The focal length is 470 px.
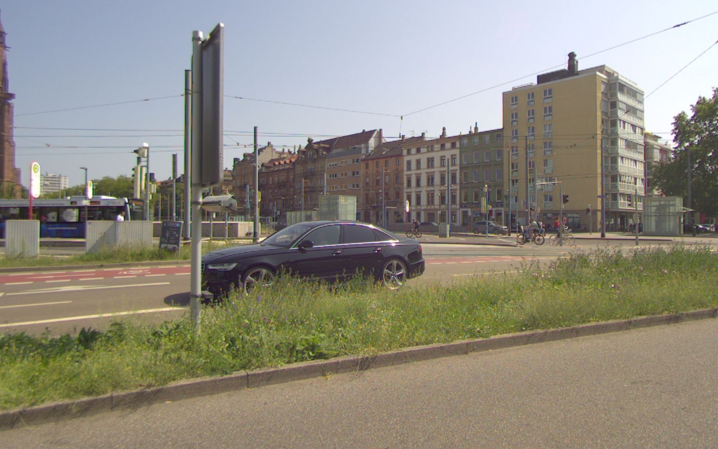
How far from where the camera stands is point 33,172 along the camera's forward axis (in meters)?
18.7

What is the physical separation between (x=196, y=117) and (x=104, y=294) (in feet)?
17.0

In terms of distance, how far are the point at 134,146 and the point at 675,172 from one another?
72.3m

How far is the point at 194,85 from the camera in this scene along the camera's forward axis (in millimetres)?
5160

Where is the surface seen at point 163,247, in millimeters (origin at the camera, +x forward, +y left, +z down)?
(15542, 6345, 692)

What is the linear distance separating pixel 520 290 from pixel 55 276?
10329mm

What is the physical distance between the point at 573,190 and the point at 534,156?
840cm

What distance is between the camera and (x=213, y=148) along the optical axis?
4.78m

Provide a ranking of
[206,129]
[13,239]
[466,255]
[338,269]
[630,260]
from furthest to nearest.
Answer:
[466,255], [13,239], [630,260], [338,269], [206,129]

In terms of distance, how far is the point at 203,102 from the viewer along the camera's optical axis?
211 inches

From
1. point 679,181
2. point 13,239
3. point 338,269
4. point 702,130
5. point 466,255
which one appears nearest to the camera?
point 338,269

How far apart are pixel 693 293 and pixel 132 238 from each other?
15.5 metres

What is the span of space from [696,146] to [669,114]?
6721 millimetres

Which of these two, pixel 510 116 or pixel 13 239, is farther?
pixel 510 116

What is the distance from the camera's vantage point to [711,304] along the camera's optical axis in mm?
7116

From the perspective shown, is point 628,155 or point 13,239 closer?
point 13,239

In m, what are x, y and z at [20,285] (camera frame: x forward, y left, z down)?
(10.05, 7.03, 1.20)

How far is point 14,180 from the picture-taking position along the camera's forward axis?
217 feet

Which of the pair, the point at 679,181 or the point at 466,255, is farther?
the point at 679,181

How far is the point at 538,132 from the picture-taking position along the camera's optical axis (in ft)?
245

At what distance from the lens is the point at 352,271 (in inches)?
298

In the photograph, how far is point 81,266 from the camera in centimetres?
1322

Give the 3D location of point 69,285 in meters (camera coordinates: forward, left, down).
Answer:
(9.88, 5.94, 1.19)
